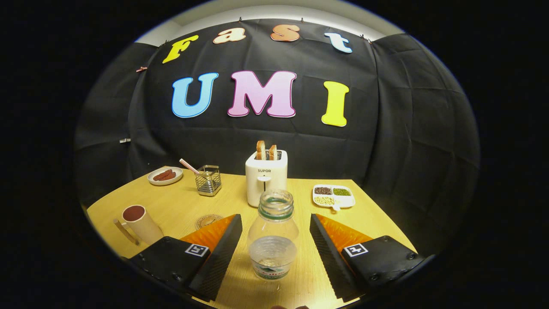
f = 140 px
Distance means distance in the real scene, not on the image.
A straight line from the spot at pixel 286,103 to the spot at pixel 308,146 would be 283 millimeters long.
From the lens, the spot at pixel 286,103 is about 656 millimeters away.
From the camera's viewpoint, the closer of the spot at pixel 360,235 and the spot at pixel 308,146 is the spot at pixel 360,235.
